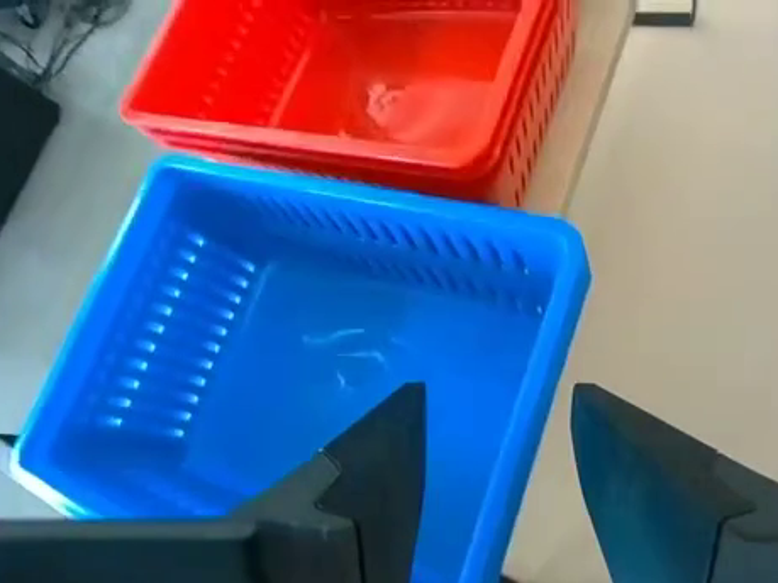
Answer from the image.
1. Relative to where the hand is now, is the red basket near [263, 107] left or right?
left
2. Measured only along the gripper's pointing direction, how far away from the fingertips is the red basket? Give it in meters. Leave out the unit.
0.181
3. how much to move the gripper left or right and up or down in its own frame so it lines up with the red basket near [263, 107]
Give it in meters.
left by 0.100 and up by 0.057
